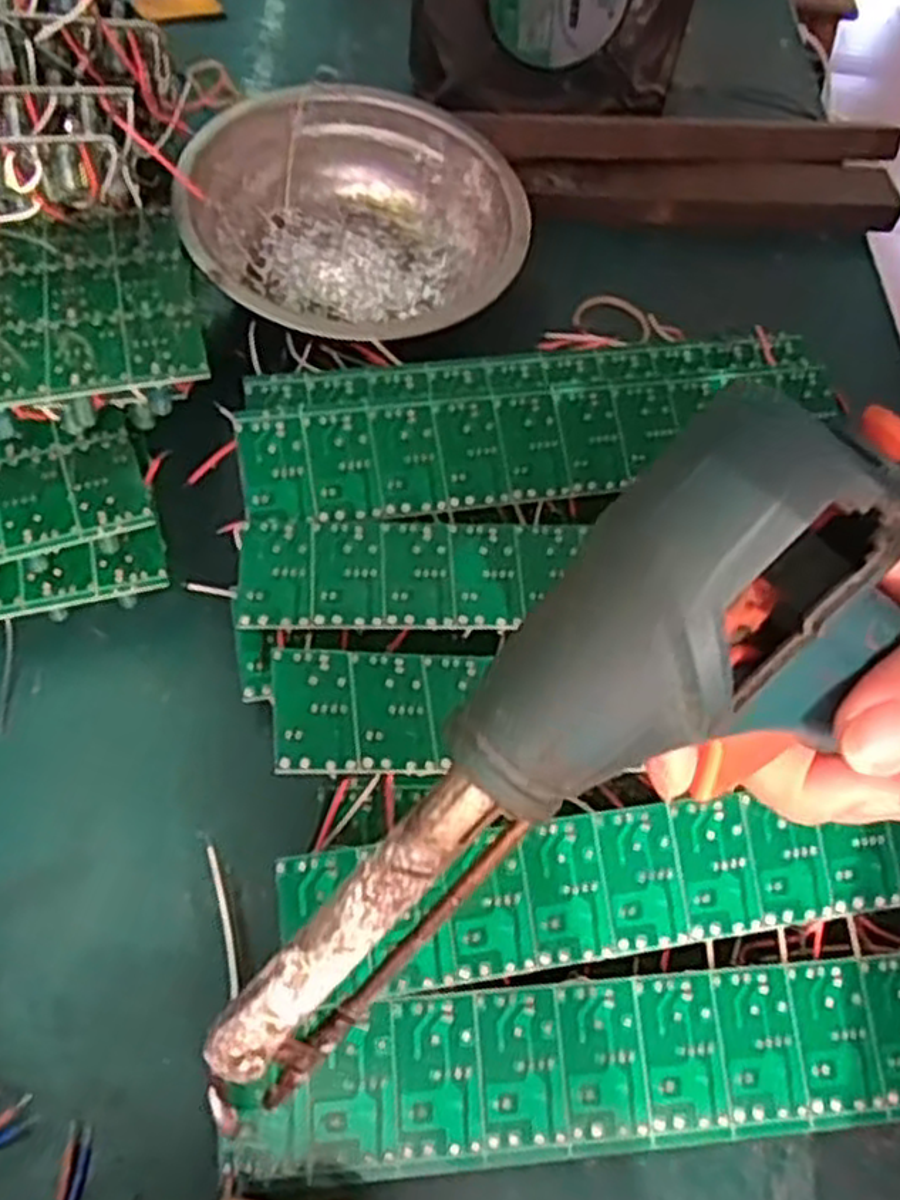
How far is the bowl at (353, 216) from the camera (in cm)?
37.8
